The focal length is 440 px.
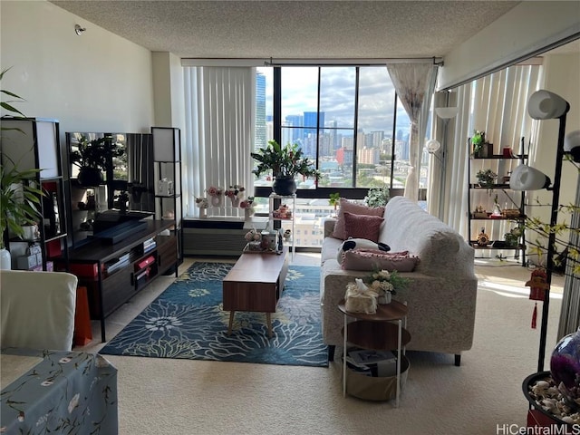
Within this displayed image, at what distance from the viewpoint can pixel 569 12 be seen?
256 cm

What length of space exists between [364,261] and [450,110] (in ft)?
9.91

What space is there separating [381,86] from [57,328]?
4886 mm

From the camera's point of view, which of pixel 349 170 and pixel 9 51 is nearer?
pixel 9 51

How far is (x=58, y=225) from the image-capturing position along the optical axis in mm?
3021

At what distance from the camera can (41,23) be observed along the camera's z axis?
328 centimetres

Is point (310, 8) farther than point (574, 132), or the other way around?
point (310, 8)

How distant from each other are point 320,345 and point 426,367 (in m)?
0.76

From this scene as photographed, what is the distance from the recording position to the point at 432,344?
2.95m

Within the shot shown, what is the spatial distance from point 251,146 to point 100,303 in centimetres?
313

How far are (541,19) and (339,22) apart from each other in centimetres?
157

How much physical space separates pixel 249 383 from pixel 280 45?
356 centimetres

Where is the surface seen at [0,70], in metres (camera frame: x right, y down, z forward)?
(-1.90, -0.97, 2.92)

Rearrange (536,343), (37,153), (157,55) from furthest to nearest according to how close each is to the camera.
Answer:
(157,55) > (536,343) > (37,153)

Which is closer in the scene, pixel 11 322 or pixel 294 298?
pixel 11 322

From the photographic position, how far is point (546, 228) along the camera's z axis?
1.98 metres

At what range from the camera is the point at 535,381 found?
2148mm

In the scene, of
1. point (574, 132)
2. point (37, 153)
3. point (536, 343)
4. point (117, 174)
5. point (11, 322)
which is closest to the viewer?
point (11, 322)

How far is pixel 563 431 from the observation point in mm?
1828

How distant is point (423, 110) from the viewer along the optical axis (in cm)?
561

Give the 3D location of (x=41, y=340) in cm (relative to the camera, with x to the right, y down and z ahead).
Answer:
(-107, 53, 190)

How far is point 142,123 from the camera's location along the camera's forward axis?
5113 mm

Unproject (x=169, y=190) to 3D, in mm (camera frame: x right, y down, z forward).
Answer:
(-1384, -308, 5113)
